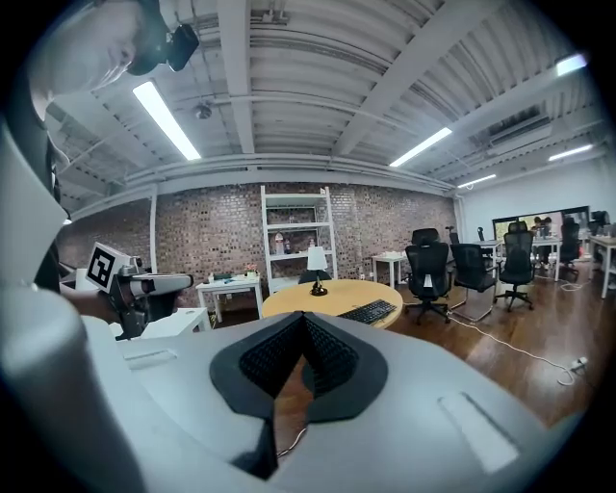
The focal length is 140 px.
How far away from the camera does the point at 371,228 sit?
9.904 feet

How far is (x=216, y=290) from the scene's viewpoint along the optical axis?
162.3cm

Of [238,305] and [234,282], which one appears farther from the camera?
[238,305]

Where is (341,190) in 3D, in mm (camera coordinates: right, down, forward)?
(774, -1058, 2918)

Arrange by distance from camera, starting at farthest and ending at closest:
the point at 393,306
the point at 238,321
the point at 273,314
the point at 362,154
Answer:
the point at 362,154 → the point at 238,321 → the point at 273,314 → the point at 393,306

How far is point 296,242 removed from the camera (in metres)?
2.644

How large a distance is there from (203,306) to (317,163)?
283.6 cm

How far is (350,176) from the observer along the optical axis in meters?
2.970

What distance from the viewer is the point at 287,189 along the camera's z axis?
2.661m

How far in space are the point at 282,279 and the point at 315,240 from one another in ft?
3.099

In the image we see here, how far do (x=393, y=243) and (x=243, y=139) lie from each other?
141.54 inches

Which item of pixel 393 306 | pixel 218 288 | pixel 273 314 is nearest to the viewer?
pixel 393 306

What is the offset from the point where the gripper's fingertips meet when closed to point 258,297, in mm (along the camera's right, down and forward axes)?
(-586, 679, 1657)

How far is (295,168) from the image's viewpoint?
2710 mm

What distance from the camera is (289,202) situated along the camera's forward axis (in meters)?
2.353

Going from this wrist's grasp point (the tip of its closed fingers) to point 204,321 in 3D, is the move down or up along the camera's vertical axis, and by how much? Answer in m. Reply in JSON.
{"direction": "down", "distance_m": 0.534}

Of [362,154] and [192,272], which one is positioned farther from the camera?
[362,154]

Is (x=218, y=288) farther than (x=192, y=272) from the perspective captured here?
No

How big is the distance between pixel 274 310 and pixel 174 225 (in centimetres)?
262.7

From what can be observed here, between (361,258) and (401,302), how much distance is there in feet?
7.417

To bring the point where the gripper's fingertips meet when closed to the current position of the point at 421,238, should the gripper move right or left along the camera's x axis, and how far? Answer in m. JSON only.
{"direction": "right", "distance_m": 1.386}

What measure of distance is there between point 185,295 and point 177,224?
1.295 metres

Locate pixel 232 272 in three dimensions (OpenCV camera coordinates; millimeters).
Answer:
(-1261, 572, 2371)

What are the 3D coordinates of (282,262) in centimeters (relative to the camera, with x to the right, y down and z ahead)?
(-39.2, 39.3, 256.6)

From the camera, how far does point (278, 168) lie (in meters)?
2.634

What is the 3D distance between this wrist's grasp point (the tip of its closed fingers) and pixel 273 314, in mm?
853

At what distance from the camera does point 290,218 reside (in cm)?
241.9
